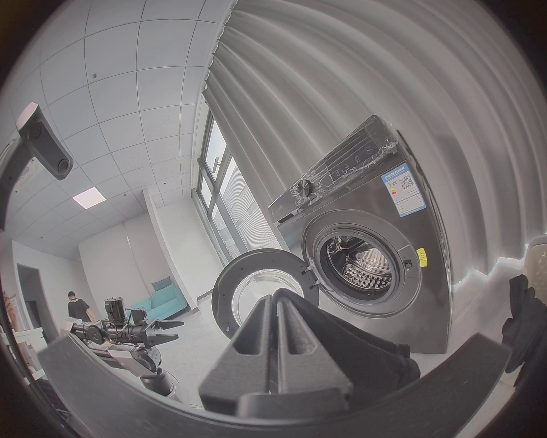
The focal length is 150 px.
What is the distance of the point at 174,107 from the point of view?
62.23 inches

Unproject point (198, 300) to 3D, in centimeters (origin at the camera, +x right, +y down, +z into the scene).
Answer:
(-181.2, 200.6, 308.3)

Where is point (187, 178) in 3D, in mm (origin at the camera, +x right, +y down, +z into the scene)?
(-2147, -1003, 3294)

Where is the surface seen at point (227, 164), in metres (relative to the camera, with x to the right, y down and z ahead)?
(-0.752, -0.869, 2.269)

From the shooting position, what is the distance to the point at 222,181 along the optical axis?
2653mm

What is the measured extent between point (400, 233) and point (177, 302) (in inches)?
146.56

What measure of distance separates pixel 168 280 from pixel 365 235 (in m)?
4.237

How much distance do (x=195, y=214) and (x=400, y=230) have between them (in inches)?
176.28

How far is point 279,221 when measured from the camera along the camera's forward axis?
676 millimetres

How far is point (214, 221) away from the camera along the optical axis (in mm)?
3875

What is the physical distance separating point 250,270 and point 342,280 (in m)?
0.402

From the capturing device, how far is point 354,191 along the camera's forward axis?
36.0 cm

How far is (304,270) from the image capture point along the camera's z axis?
602mm

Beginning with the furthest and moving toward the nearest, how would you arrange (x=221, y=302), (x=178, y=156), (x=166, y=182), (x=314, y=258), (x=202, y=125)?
(x=166, y=182)
(x=178, y=156)
(x=202, y=125)
(x=314, y=258)
(x=221, y=302)

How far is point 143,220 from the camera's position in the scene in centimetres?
320.8

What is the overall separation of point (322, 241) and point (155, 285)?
4151 millimetres

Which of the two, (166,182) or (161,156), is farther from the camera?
(166,182)

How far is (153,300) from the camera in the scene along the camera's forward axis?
8.295 ft

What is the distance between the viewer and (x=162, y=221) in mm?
3456

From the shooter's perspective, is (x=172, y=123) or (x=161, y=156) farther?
(x=161, y=156)

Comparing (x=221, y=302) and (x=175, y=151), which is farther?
(x=175, y=151)

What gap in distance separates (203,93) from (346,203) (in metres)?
2.396

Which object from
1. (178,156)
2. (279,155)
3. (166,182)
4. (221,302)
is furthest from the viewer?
(166,182)
